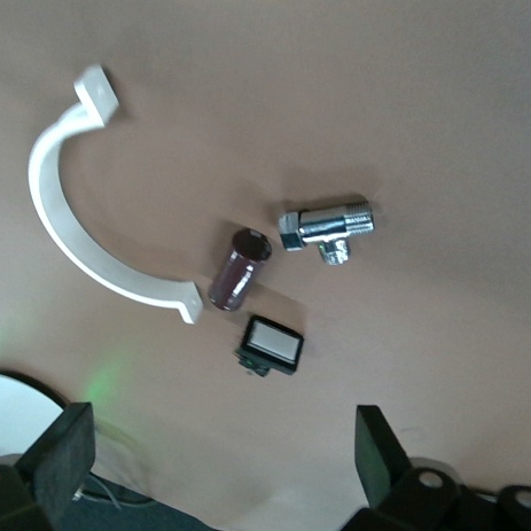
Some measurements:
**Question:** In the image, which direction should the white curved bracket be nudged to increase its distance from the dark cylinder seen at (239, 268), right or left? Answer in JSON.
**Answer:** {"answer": "left"}

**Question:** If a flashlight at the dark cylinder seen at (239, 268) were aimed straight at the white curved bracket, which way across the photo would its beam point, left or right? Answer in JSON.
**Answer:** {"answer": "left"}

